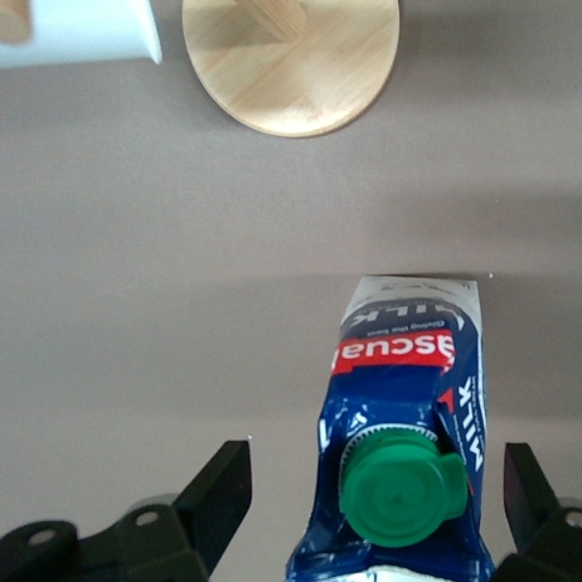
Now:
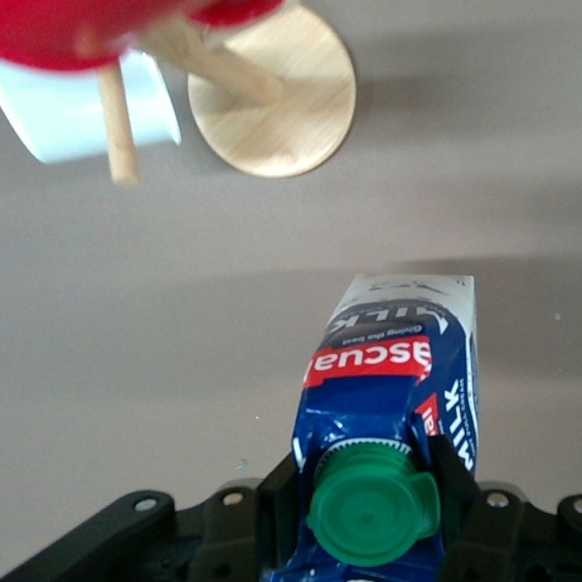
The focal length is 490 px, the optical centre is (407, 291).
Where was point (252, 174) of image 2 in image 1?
[260, 131]
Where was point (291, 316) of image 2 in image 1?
[299, 315]
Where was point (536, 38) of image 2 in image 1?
out of view
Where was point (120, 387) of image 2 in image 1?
[82, 391]
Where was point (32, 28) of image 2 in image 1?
out of view
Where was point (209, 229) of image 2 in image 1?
[202, 200]
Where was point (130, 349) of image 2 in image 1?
[96, 345]
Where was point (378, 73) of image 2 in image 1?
[430, 6]
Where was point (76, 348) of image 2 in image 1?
[29, 340]
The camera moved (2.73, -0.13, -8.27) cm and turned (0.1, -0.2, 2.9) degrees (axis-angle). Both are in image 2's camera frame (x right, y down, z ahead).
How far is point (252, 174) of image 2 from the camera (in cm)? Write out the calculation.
Match in image 1: (260, 131)
Lens distortion: small
With the camera's turn undone = (260, 131) rotated by (-0.1, 0.2, -2.9) degrees = (254, 140)
Shift in y = 140 - 174 = -34 px
Pixels from centre = 140 - 291 = -151 px
Depth = (focal length * move down - pixels from centre * move ahead) / shift = (490 * (-0.13) - (-151) * (-8.27)) / (-34) = (-63.7 - 1248.77) / (-34) = -1312.47 / (-34) = 38.6 cm
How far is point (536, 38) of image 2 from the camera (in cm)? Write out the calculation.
Match in image 1: out of view, so can't triangulate
Depth by eye ≈ 35.2 cm
